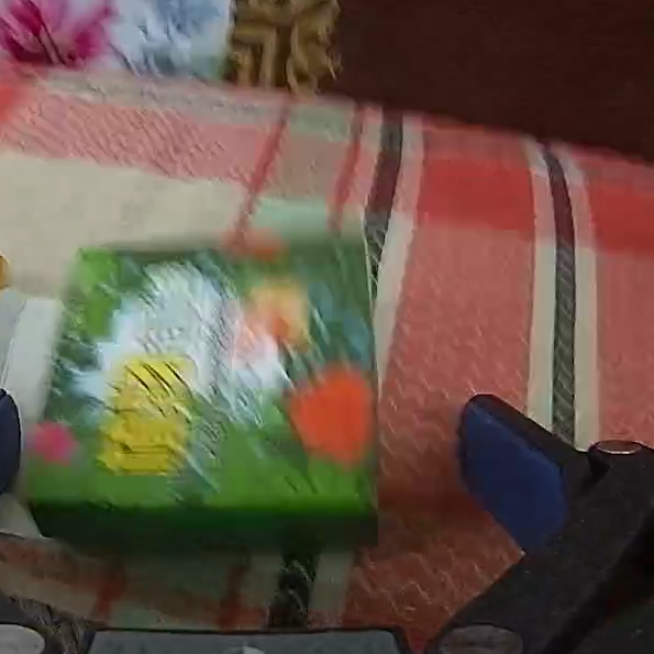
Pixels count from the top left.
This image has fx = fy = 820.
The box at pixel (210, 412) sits 12.1 centimeters from the camera.
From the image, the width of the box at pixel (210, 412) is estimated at 5.1 centimeters.
